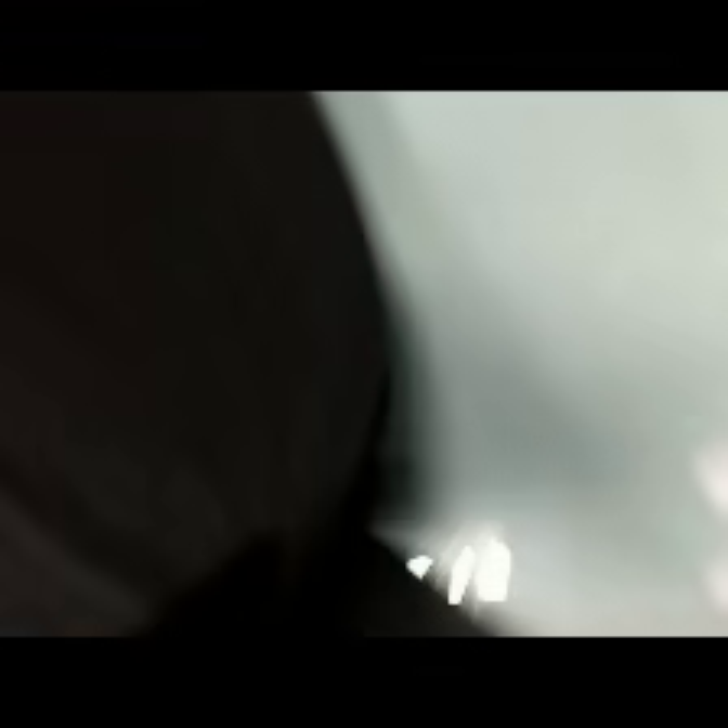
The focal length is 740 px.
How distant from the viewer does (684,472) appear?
0.141m

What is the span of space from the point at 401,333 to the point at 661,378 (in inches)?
2.01

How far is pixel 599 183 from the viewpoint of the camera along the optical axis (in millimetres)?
124

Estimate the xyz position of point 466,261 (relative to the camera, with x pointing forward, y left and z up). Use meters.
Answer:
(0.143, -0.029, 0.027)

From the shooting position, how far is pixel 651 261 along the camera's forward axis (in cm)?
12.6

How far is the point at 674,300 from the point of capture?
0.415ft

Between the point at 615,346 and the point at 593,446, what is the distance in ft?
0.075

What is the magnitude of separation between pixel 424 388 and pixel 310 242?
40 mm

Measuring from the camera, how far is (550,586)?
0.171m

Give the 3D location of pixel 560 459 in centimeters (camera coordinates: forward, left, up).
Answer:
(15.4, -5.0, -1.1)

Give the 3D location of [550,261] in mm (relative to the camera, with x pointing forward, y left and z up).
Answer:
(135, -42, 26)

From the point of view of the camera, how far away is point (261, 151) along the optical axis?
0.155 metres

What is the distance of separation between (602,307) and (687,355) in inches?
0.65

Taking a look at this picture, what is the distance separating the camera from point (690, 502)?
0.144 metres

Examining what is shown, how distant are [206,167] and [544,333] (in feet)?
0.262

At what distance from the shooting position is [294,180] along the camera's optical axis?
0.504 ft

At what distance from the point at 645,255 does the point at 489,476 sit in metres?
0.059

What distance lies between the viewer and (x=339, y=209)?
151 mm
